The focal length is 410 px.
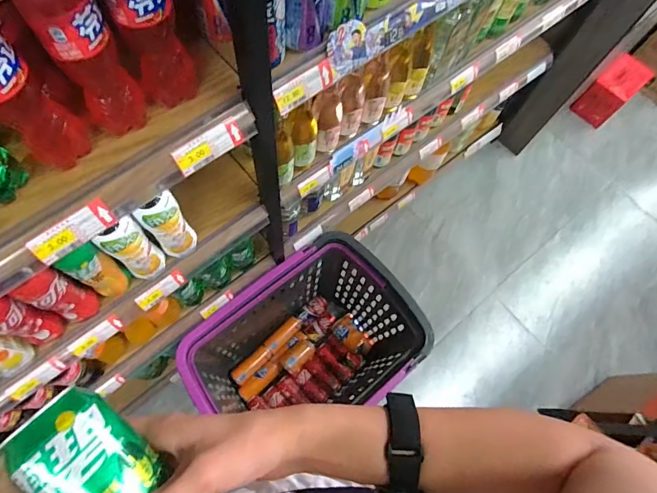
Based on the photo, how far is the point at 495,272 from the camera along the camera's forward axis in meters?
1.702

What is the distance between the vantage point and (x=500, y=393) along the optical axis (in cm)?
156.5

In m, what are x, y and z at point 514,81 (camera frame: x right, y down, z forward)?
(0.621, -0.551, 1.401)

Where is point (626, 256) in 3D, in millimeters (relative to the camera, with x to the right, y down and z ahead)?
(1268, 41, 1801)

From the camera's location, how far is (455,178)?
180.3 cm

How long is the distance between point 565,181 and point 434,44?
135.9 cm

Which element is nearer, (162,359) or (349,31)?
(349,31)

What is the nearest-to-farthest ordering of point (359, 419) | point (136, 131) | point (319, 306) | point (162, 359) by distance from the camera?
point (359, 419)
point (136, 131)
point (162, 359)
point (319, 306)

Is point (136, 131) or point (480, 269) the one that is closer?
point (136, 131)

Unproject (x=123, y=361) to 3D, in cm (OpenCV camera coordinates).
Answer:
(-49.7, 27.9, 96.3)

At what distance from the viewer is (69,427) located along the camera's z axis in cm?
24.5

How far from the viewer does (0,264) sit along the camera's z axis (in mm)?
440

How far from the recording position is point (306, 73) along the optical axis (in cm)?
56.4

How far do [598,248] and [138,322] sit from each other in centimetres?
184.1

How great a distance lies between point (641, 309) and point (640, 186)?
2.286 feet

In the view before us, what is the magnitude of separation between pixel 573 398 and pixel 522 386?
0.561ft

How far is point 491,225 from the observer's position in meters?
1.750

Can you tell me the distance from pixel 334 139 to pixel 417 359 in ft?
1.970

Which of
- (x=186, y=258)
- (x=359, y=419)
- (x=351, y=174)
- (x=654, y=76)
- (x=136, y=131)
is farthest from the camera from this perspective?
(x=654, y=76)

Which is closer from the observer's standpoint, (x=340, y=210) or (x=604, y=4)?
(x=340, y=210)

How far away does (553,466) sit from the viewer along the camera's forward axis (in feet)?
0.966

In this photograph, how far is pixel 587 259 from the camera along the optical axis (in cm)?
179.1

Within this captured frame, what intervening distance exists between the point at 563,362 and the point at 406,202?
33.66 inches
